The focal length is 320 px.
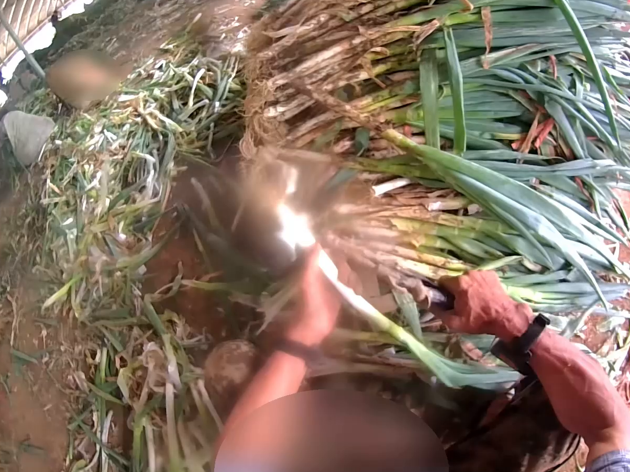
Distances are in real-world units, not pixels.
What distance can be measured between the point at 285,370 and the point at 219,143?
117.6 centimetres

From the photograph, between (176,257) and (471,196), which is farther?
(176,257)

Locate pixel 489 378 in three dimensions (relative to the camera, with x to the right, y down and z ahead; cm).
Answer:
(34.8, 28.9, 53.2)

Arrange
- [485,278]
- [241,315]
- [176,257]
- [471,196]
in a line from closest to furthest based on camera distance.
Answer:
[485,278], [471,196], [241,315], [176,257]

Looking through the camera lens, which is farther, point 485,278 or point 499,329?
point 485,278

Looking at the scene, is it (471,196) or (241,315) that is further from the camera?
(241,315)

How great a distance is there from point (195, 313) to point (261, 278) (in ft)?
0.862

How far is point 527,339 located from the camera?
32.4 centimetres

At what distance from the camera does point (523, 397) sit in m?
0.353

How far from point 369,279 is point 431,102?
0.356m

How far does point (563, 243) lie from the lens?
1.472ft

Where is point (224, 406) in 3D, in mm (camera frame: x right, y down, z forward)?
(-141, 260, 429)

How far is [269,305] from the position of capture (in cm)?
94.9

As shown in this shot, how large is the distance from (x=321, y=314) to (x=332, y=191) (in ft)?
0.948

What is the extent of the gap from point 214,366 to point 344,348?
1.486 ft

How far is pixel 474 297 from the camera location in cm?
38.3

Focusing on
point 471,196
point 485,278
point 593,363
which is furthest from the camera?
point 471,196

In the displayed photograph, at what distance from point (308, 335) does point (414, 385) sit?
0.501 meters

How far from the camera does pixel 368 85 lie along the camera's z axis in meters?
0.602

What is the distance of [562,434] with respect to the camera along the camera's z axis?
27.8 cm

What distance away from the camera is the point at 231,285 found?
104.3 cm

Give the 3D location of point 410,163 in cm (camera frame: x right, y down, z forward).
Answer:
(18.7, -14.3, 60.3)

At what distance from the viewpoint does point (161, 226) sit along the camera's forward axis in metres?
1.194
